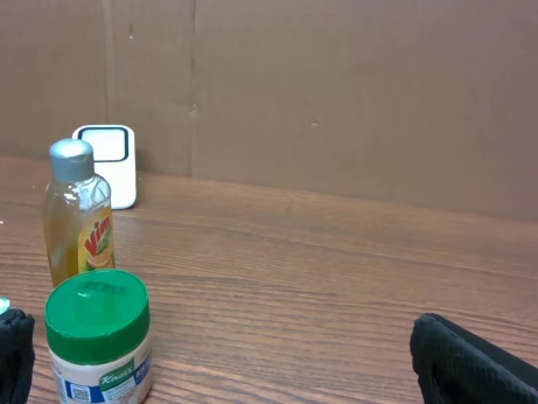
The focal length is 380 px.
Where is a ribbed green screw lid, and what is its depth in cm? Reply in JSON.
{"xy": [98, 303], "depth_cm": 24.6}
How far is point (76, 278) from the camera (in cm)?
26.7
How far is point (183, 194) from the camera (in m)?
0.59
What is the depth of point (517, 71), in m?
0.50
